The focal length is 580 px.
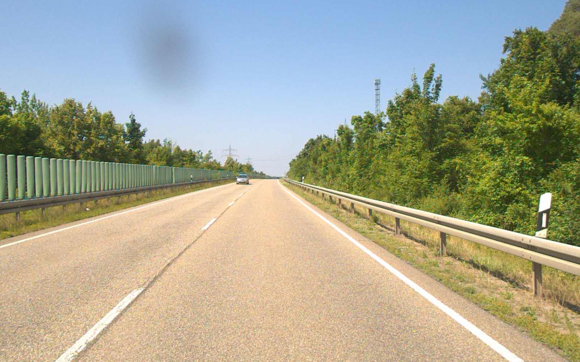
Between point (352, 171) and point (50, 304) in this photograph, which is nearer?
point (50, 304)

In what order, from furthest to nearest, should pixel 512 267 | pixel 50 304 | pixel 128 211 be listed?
pixel 128 211
pixel 512 267
pixel 50 304

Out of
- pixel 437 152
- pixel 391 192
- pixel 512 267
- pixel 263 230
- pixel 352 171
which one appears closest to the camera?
pixel 512 267

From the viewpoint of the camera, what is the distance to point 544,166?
56.8ft

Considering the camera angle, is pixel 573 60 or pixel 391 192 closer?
pixel 391 192

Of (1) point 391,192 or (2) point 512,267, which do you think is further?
(1) point 391,192

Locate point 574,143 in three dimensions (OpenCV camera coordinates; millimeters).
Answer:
(7995, -1011, 16606)

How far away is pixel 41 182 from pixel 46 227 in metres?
3.09

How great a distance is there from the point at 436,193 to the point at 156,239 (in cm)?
1372

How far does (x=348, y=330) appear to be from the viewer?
5868 millimetres

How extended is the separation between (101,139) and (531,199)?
3704cm

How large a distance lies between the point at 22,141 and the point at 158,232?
18.4 metres

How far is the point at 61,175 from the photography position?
20375 mm

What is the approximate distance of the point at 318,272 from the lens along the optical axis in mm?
9152

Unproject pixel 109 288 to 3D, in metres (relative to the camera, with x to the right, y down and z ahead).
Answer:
(-2.41, 1.36, 7.76)

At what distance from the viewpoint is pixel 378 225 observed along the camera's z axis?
18691mm

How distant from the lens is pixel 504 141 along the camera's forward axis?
21.0 meters

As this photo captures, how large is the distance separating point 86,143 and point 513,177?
36.0 meters

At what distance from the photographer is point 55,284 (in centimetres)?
793

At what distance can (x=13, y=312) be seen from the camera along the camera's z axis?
20.8 feet

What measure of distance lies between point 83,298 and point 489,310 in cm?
483

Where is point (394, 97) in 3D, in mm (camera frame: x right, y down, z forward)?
(6616, -5024, 37045)

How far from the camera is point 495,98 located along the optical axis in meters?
21.2
